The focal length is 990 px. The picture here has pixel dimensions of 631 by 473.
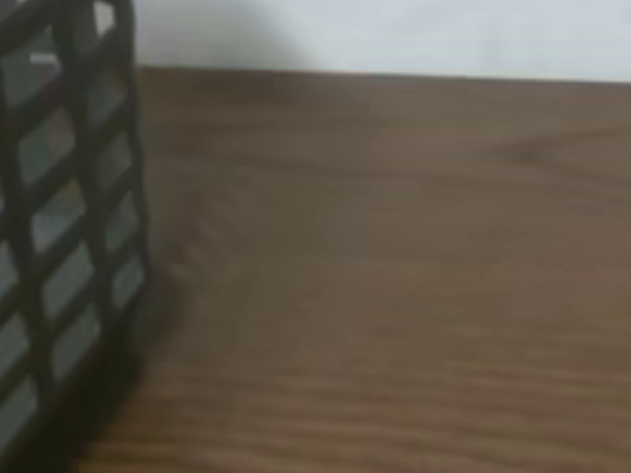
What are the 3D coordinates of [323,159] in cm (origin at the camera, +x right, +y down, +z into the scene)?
(0.7, -4.0, 52.4)

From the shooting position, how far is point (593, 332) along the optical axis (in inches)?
15.08

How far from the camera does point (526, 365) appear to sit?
14.56 inches

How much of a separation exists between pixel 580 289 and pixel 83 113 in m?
0.208

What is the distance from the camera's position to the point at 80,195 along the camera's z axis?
32.9 cm

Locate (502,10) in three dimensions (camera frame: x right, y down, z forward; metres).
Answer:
(0.109, -0.132, 0.569)

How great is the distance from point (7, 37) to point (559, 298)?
23.1cm

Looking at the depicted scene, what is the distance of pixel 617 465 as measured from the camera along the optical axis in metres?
0.322

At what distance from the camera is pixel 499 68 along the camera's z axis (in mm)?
590

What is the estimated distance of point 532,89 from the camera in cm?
57.6

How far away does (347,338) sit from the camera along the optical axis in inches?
15.61

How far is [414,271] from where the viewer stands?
0.431 metres

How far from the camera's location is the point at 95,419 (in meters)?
0.371

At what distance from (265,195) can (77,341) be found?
6.61 inches

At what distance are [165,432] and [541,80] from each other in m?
0.333

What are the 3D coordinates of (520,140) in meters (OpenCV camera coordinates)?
(0.111, -0.052, 0.525)

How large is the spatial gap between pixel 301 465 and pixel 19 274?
0.108 meters
